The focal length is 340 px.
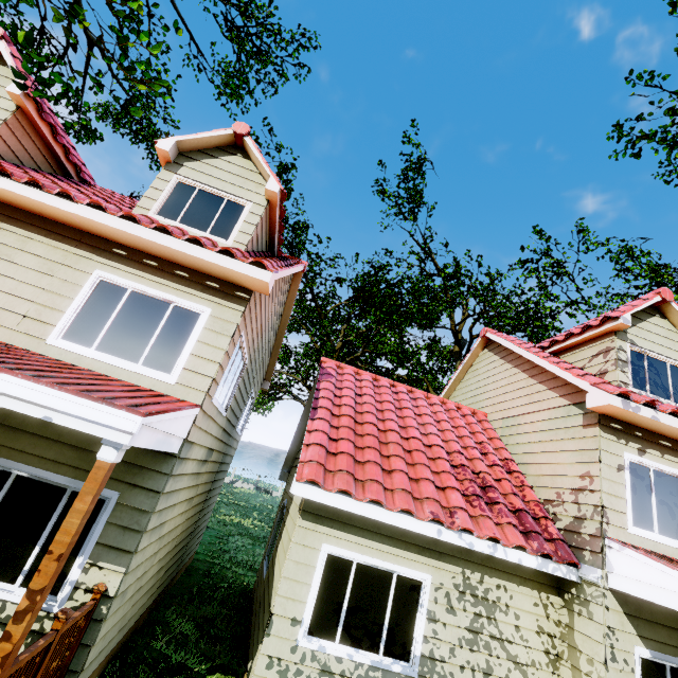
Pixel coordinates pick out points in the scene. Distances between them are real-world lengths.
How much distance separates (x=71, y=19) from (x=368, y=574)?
41.7 feet

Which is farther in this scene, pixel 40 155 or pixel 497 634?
pixel 40 155

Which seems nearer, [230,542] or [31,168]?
[31,168]

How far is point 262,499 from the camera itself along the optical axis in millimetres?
34875

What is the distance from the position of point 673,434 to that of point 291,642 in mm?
7904

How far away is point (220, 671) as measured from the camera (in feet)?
18.4

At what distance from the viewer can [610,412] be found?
21.4 feet

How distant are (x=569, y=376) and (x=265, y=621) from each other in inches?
293

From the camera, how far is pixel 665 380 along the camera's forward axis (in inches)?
289

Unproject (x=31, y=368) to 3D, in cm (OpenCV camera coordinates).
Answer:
(-328, 31, 361)

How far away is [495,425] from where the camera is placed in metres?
9.76

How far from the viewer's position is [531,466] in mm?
7906

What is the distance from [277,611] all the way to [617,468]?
256 inches

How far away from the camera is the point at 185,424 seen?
4.83 metres

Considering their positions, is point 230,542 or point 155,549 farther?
point 230,542

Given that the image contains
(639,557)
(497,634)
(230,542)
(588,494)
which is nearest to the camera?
(639,557)

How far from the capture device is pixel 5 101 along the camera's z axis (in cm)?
648

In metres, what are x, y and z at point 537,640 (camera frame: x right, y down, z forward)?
(3.44, 5.22, 5.87)

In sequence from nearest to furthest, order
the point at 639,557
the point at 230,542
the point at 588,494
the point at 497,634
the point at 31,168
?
the point at 639,557 < the point at 497,634 < the point at 588,494 < the point at 31,168 < the point at 230,542

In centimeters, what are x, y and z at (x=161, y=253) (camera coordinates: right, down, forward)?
(-306, -147, 585)

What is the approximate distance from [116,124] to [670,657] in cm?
3959

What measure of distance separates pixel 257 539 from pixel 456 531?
14.5 meters

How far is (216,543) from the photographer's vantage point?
14055mm
